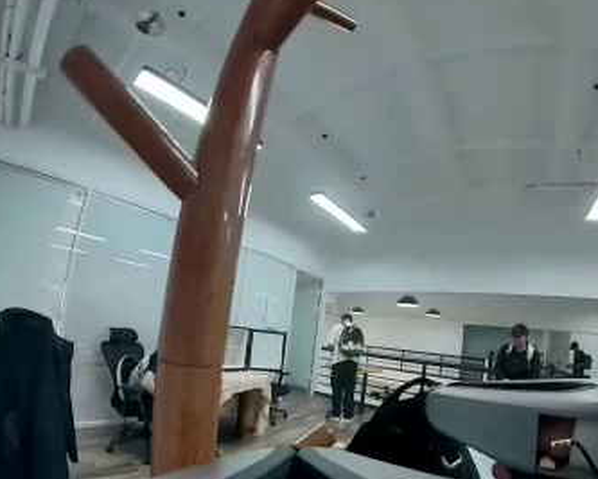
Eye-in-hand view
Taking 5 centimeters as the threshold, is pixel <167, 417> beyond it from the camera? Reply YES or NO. YES.
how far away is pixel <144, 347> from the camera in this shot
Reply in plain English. From where the picture was taken, pixel <144, 347> is about 253 centimeters away.
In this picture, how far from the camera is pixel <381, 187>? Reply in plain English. Pixel <381, 187> appears at a camera distance of 448 centimeters.
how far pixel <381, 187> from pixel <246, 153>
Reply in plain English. Pixel <246, 153> lies at a distance from pixel <381, 187> of about 463 centimeters.
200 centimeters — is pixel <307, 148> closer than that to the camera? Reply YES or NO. NO.
